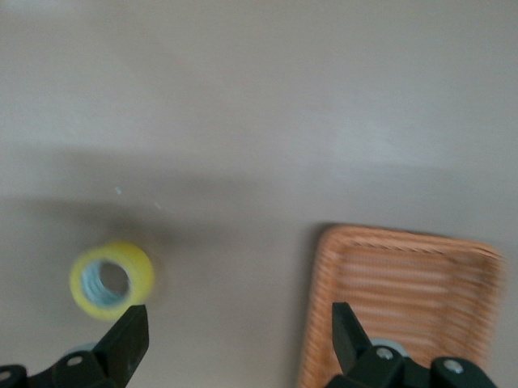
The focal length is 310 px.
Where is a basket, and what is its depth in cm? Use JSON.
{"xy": [422, 291], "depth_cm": 47.9}
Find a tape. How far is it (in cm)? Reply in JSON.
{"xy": [103, 303], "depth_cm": 46.9}
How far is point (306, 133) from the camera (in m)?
0.464
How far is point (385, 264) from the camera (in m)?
0.477
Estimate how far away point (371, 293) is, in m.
0.483
